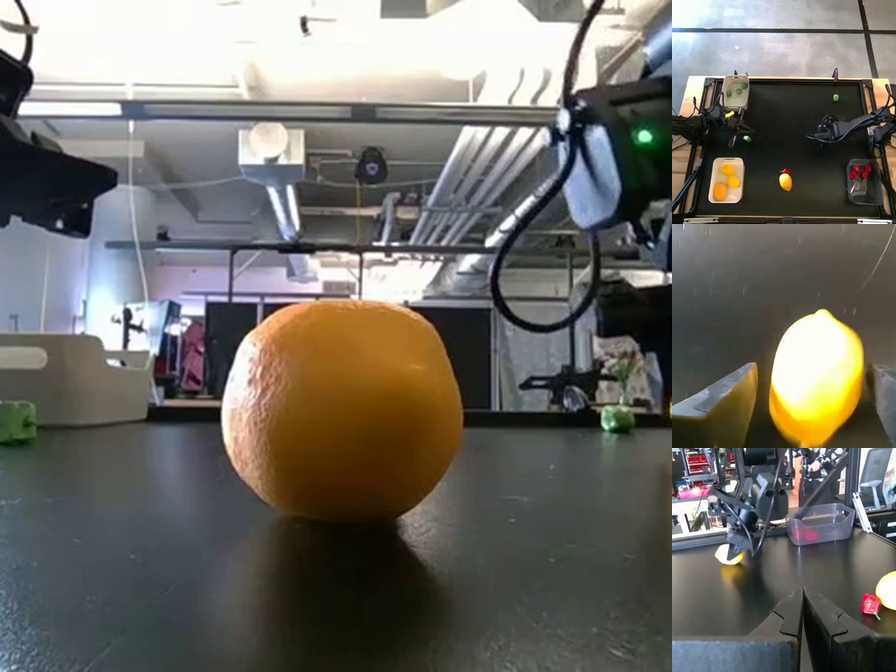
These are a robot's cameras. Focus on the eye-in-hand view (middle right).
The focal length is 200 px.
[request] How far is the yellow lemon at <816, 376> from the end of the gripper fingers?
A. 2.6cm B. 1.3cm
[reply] B
